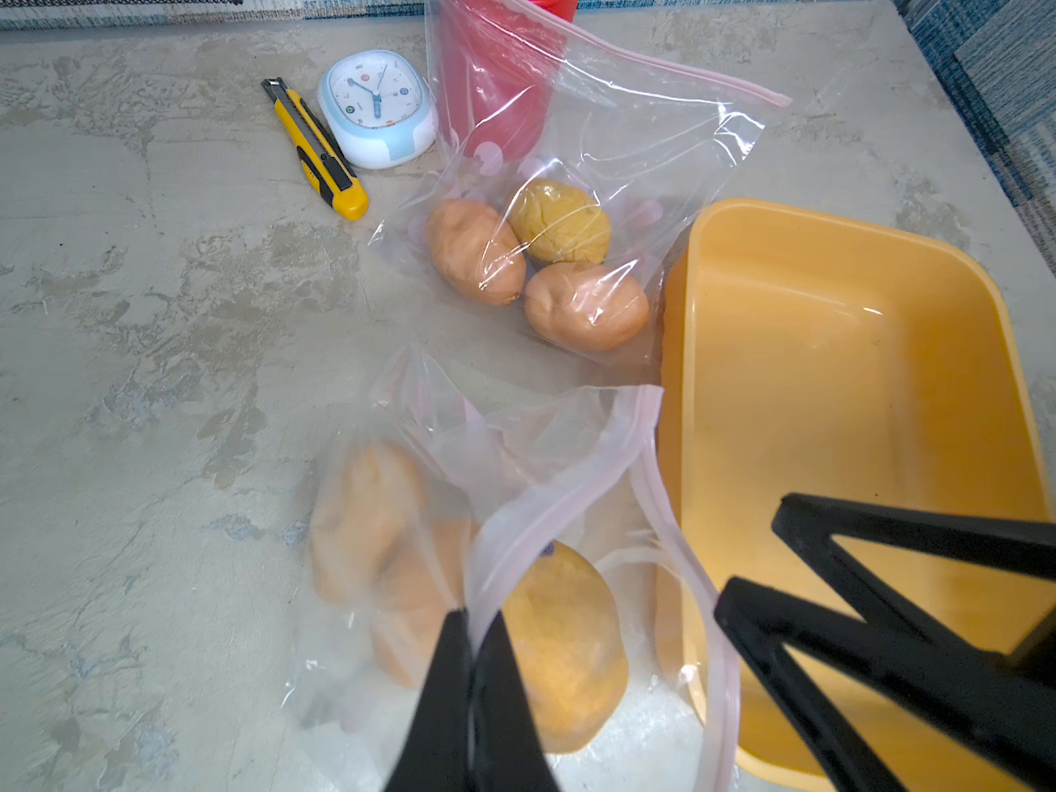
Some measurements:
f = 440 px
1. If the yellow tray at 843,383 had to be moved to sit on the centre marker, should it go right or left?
Left.
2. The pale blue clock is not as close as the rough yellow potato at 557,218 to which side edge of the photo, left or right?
Right.
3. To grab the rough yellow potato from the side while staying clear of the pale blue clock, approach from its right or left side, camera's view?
Right.
